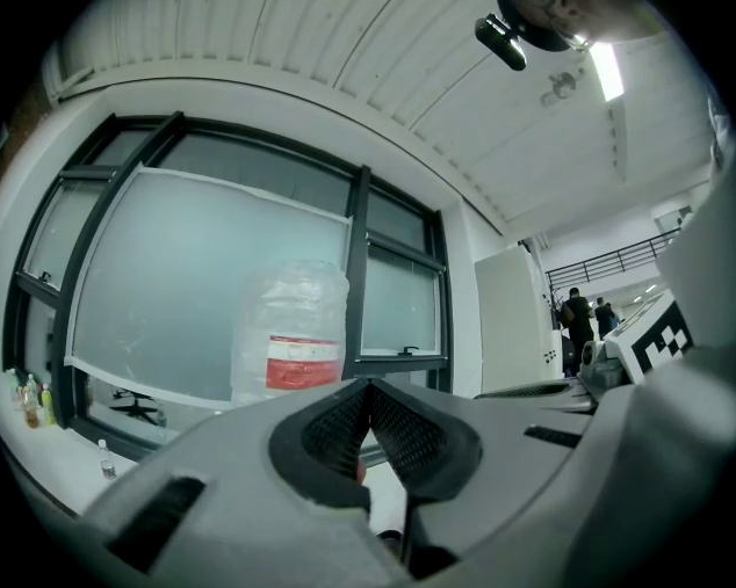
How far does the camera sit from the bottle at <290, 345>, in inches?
11.7 in
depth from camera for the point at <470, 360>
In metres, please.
1.154 m
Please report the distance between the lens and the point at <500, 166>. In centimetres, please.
131.6 cm
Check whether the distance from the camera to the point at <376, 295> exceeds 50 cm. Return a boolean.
True
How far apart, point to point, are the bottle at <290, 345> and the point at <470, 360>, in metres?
1.308 m
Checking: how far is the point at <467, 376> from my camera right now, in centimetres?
114.2 cm
